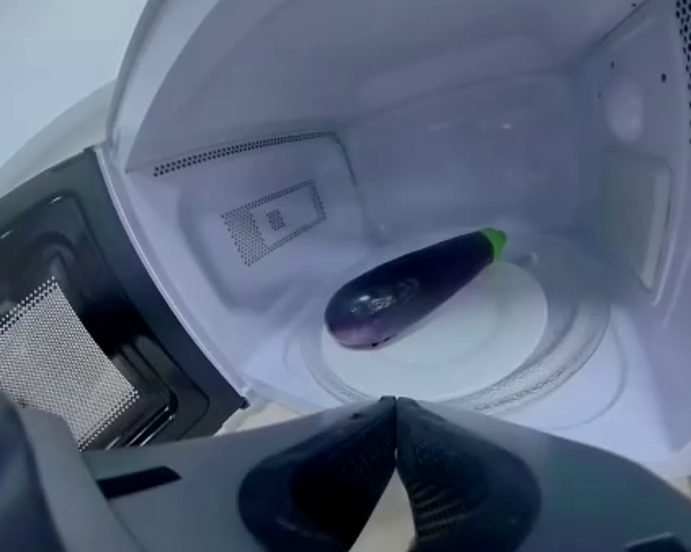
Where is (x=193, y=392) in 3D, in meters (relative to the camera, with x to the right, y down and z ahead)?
(-0.132, 0.096, 0.190)

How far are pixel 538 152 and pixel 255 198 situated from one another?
29.4cm

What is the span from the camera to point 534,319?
0.144m

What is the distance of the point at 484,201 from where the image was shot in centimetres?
26.1

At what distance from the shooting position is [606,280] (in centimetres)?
12.5

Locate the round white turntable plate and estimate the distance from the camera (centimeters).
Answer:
[533, 333], 13.5 centimeters

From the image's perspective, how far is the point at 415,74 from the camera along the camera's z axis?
0.647 ft

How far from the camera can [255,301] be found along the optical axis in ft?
0.780

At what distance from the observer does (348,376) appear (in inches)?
6.92

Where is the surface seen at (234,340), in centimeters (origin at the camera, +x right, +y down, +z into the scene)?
(-10.0, 5.6, 21.5)

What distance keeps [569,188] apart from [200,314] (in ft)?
1.202

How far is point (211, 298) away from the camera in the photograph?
0.200m

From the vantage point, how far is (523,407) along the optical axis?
10.1 cm

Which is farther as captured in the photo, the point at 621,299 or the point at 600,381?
the point at 621,299

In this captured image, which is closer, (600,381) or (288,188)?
(600,381)

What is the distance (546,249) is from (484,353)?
14.1 cm

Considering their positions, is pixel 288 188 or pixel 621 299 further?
pixel 288 188

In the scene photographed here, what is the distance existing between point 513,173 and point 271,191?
0.264 metres
